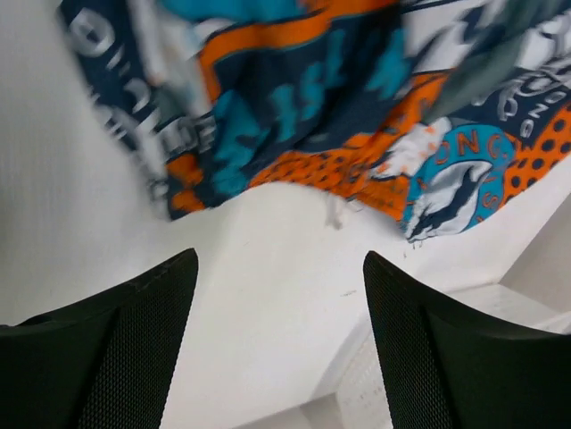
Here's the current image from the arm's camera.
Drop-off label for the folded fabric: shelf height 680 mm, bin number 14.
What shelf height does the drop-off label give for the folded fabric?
The label gives a shelf height of 680 mm.
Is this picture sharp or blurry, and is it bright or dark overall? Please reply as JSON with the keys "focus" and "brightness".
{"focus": "blurry", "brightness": "bright"}
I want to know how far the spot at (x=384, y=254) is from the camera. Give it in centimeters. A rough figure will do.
37
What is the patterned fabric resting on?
The patterned fabric is lying on a plain white surface.
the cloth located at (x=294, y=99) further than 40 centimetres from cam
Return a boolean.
false
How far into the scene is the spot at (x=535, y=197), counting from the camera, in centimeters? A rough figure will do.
46
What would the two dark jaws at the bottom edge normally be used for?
Gripping and picking things up
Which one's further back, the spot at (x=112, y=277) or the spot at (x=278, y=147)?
spot at (x=112, y=277)
